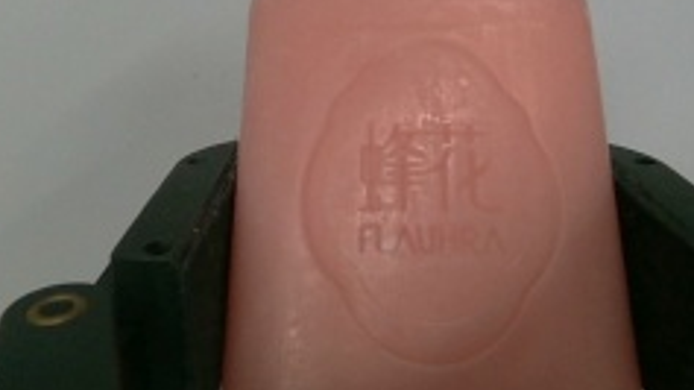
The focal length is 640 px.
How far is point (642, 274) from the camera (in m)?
0.078
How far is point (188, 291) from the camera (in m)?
0.068
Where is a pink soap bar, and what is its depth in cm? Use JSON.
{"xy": [434, 373], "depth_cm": 6.8}
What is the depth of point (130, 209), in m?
0.150
